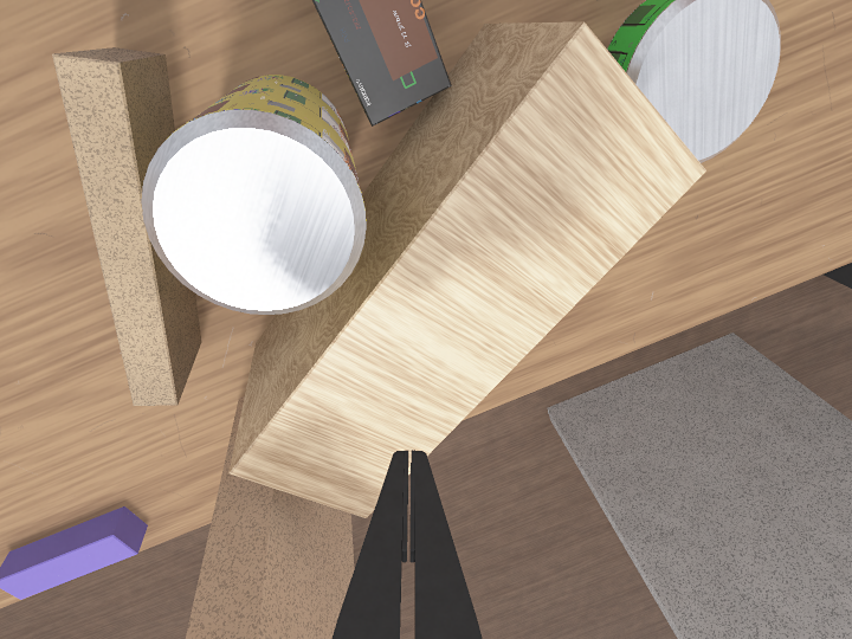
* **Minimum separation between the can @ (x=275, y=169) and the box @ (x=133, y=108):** 2cm
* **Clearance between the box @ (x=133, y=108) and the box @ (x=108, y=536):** 16cm
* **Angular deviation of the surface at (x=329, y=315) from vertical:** 0 deg
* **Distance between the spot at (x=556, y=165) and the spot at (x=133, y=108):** 16cm
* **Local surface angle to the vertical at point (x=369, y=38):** 90 deg
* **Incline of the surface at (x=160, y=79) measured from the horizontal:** 90 deg
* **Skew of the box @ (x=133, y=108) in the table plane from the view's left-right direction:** 82 deg
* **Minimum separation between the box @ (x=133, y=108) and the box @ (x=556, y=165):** 3cm
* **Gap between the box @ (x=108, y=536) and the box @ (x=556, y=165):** 18cm
